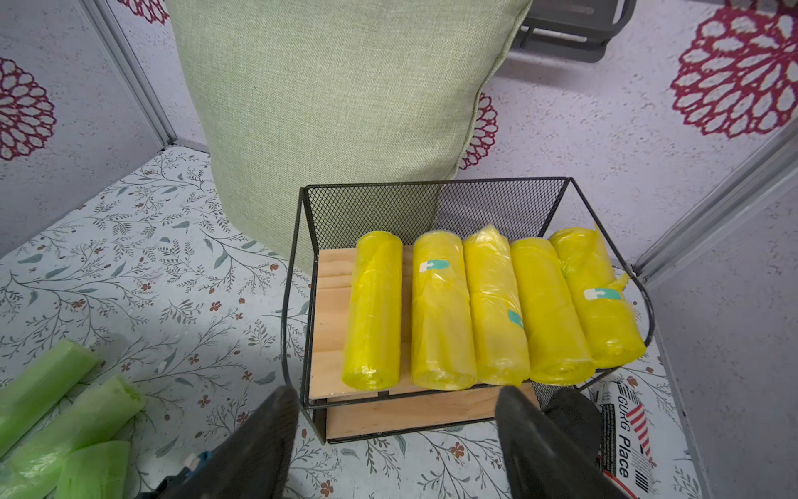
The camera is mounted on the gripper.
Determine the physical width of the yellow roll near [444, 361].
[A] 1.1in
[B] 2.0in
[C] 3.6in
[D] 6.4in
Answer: B
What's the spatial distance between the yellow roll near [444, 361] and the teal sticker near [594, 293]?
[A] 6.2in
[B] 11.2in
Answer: A
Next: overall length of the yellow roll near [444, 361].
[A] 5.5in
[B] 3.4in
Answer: A
